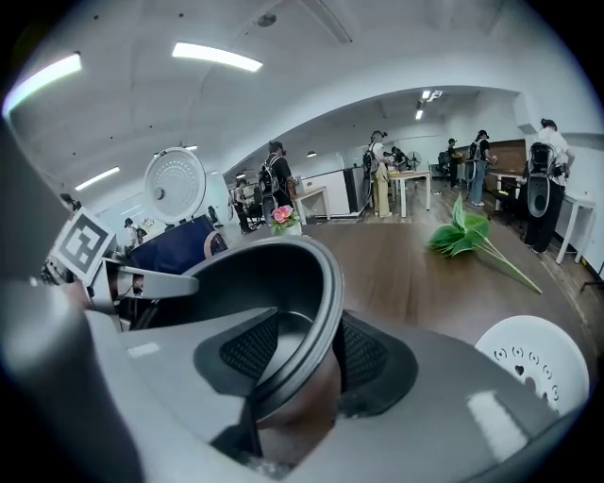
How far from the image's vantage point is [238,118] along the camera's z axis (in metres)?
3.083

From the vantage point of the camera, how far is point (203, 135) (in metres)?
3.456

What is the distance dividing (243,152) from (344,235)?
4.544m

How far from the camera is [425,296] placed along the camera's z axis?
0.194 meters

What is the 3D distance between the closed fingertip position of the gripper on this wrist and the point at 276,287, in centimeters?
7.1

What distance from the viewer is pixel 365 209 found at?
120.14 inches

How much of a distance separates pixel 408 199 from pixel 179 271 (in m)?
4.154

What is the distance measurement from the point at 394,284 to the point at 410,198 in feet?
13.127

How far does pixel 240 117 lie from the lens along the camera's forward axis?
303.7 centimetres

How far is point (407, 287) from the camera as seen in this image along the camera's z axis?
22.6cm

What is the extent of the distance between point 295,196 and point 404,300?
2230 mm

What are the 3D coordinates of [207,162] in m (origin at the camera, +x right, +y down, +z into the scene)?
(-3.591, -2.847, 4.248)

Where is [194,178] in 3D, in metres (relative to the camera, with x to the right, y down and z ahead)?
(-0.367, -0.205, 0.384)

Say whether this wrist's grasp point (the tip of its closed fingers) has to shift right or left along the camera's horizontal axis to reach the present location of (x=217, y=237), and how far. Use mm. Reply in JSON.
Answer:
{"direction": "left", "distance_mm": 220}

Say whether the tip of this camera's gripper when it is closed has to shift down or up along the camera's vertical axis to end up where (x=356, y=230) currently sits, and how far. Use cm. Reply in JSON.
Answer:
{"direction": "up", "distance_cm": 8.8}

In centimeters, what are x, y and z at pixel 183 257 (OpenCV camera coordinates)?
(-24.9, 3.5, 23.9)

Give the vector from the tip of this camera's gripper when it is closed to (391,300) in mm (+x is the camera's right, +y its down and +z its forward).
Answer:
(156, 52, 109)

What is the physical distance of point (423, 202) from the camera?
2.646m

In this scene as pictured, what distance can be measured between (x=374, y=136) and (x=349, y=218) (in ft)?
5.292

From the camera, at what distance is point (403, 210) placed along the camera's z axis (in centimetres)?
218.4

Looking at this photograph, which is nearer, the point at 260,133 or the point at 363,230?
the point at 363,230

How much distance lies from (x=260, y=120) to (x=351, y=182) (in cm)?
271.3

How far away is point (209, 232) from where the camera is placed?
1.035 ft

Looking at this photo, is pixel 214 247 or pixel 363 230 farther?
pixel 363 230

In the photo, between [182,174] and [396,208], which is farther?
[396,208]

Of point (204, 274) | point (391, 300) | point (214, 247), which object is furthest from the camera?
point (214, 247)

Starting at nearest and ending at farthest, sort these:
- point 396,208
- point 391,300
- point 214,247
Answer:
point 391,300
point 214,247
point 396,208
